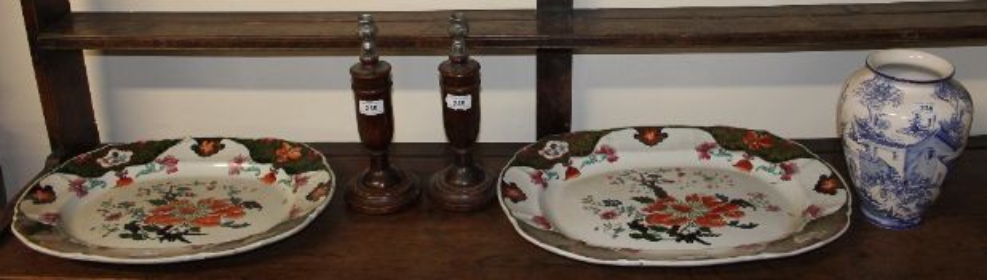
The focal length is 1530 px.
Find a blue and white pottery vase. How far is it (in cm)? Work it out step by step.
Position in the image: (903, 133)
Opposite edges: (890, 228), (912, 52)
Span in the image = √((912 - 890)² + (228 - 52)²) = 177 px
True span ≈ 25.2 cm
Distance = focal length · true span / span in the image = 1530 · 25.2 / 177 = 217.8 cm
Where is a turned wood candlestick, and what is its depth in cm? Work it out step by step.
Position in the image: (376, 133)
Opposite edges: (364, 15), (384, 213)
Span in the image = √((384 - 364)² + (213 - 15)²) = 199 px
True span ≈ 29.8 cm
Distance = focal length · true span / span in the image = 1530 · 29.8 / 199 = 229.1 cm
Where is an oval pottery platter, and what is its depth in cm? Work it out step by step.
Position in the image: (674, 197)
Opposite edges: (499, 191), (847, 200)
Span in the image = √((847 - 499)² + (200 - 191)²) = 348 px
True span ≈ 53.0 cm
Distance = focal length · true span / span in the image = 1530 · 53.0 / 348 = 233.0 cm
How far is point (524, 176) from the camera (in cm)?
235.9
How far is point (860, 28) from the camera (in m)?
2.283
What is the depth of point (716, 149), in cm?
245.5
